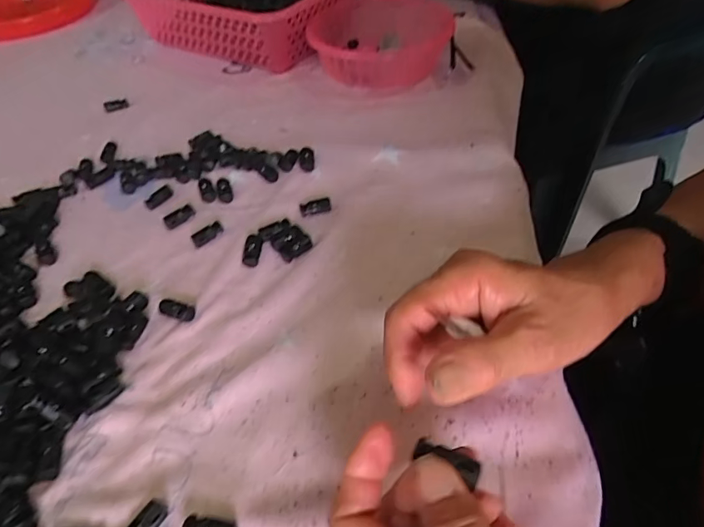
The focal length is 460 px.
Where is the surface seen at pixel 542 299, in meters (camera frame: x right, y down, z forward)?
(0.090, 0.017, 0.218)

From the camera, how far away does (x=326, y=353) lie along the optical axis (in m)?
0.303

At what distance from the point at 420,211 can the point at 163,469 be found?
0.268 m

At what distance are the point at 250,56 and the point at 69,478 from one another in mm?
500

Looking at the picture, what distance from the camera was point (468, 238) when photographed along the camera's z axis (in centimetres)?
36.8

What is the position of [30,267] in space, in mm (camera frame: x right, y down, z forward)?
(-259, 4, 372)

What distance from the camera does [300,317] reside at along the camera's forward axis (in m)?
0.324

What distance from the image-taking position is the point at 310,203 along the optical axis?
1.322ft

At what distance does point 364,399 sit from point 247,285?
0.129 meters

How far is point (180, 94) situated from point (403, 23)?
288 millimetres

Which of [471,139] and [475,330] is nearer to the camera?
[475,330]

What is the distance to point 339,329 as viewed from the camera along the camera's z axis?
314mm

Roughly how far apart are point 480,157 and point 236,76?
330 mm

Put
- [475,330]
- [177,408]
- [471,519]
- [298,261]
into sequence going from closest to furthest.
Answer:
[471,519], [475,330], [177,408], [298,261]

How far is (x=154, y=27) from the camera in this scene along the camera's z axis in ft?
2.103

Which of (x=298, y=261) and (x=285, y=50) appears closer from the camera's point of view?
(x=298, y=261)

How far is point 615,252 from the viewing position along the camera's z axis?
259 mm

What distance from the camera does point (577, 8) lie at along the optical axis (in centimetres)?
62.2

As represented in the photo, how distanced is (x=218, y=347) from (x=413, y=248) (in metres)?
0.165

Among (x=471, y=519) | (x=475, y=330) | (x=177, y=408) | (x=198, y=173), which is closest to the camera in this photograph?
(x=471, y=519)

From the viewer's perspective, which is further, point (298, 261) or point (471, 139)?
point (471, 139)

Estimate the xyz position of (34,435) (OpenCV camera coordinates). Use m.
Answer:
(-0.184, 0.100, 0.263)

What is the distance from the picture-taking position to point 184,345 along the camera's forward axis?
12.24 inches
